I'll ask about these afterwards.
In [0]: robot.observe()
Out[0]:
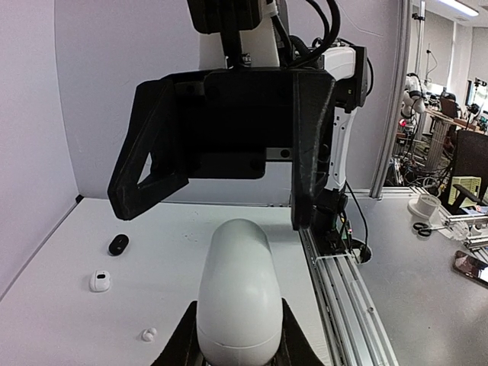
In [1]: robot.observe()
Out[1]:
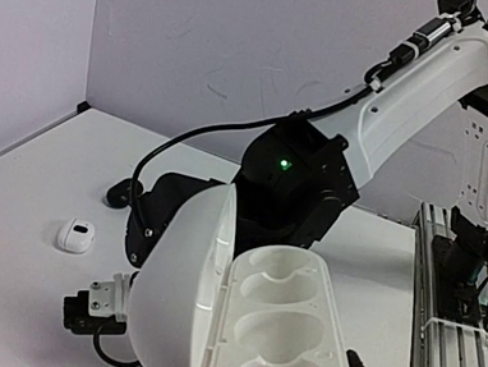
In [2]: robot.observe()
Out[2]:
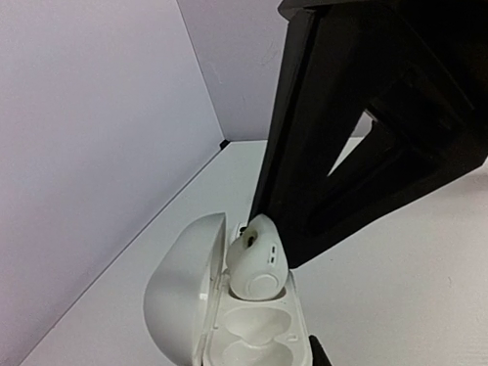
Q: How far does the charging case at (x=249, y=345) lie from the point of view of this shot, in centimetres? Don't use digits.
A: Seven centimetres
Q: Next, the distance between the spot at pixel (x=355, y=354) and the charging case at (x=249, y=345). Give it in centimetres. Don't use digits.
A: Thirty centimetres
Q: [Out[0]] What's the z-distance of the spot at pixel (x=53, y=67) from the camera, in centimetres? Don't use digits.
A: Sixty-one centimetres
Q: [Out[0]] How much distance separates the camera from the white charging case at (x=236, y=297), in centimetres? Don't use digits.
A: Six centimetres
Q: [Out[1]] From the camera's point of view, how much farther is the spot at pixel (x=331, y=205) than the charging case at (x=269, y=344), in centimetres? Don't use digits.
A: Twenty-three centimetres
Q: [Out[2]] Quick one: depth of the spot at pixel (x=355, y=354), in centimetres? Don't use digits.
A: Thirty-one centimetres
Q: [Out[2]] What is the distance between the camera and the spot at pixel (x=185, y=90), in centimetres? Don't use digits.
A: Eighty centimetres
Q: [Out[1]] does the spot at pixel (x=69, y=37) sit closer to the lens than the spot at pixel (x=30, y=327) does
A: No
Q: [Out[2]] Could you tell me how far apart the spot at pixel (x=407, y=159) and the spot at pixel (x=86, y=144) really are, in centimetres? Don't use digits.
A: Sixty centimetres
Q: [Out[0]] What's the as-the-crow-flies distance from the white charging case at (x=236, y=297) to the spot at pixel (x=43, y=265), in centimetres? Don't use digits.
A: Sixty-eight centimetres
